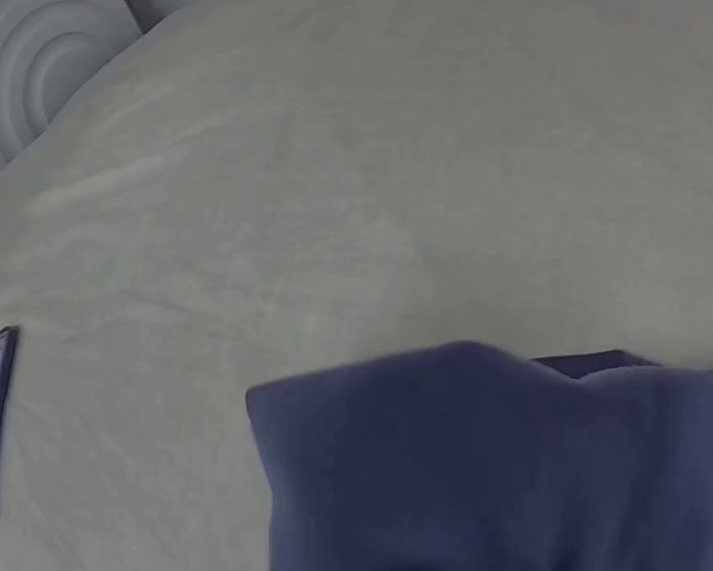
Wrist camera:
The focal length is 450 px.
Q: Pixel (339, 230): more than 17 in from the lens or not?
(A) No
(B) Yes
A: A
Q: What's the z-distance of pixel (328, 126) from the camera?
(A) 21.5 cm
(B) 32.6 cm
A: B
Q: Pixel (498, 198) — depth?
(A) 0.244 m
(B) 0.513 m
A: A
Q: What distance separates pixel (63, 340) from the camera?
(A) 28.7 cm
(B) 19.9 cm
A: A
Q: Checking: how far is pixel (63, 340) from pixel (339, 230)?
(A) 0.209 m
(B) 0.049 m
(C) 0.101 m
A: A
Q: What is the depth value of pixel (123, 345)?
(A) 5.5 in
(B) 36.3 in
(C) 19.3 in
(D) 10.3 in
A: D
